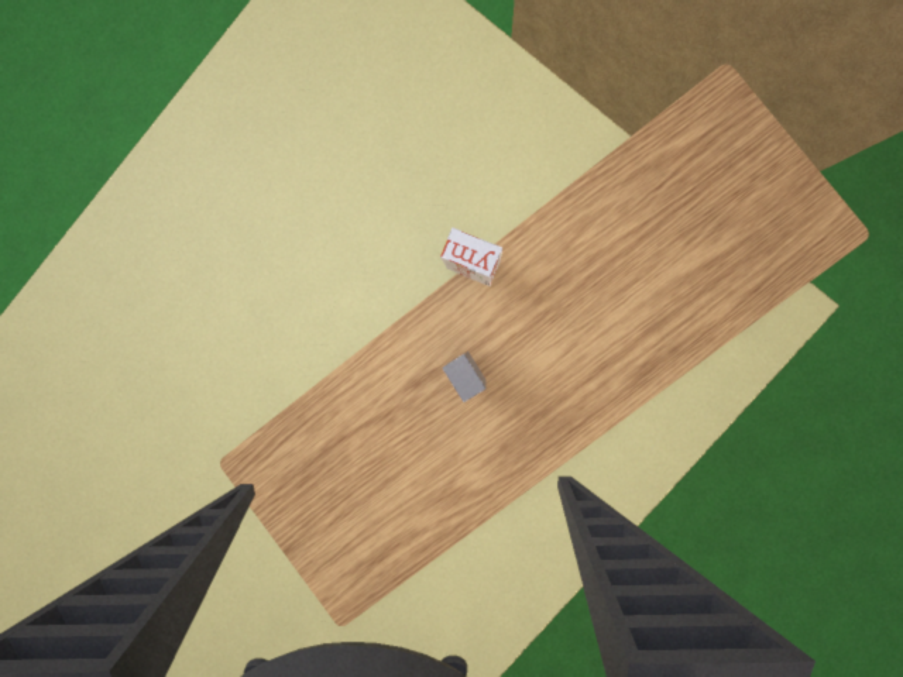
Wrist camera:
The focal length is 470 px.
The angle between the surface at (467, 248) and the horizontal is 0 deg.
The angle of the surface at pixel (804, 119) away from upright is 0 deg.
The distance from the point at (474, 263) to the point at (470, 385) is 9.7 centimetres.
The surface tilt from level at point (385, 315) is 0 deg.
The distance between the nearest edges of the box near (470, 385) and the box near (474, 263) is 6.4 centimetres.
